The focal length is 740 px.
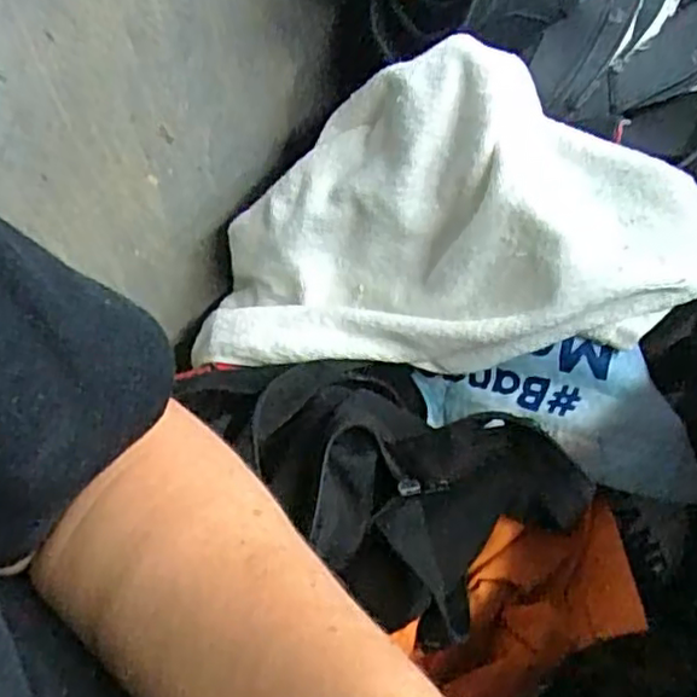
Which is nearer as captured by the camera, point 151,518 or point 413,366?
point 151,518

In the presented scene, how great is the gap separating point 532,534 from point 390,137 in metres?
0.273

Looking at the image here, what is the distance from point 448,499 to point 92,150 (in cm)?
33.1

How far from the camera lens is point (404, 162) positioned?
1.625 feet

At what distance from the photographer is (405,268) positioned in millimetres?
544

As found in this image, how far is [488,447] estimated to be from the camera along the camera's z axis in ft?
1.317

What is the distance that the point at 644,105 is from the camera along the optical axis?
2.195 ft

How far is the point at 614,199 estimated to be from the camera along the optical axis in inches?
17.82

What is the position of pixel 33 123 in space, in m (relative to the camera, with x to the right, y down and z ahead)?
(-0.197, -0.140, 0.468)

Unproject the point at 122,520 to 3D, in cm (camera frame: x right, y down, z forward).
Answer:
(-7.6, 5.7, 25.4)

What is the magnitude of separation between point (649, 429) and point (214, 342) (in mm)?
312

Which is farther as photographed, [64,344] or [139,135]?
[139,135]

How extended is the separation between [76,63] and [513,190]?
0.285 metres

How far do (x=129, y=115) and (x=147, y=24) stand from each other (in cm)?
6.2

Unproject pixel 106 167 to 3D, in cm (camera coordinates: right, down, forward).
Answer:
(-16.9, -12.7, 52.3)

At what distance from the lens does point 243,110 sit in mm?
599

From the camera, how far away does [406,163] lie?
495mm

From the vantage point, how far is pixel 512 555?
0.436 meters

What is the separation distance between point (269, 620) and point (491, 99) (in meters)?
0.375

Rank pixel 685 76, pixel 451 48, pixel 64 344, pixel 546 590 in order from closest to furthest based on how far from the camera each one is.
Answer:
pixel 64 344
pixel 546 590
pixel 451 48
pixel 685 76

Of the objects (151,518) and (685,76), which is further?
(685,76)

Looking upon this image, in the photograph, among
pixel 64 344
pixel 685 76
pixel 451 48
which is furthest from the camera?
pixel 685 76

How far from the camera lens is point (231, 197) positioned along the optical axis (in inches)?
24.62
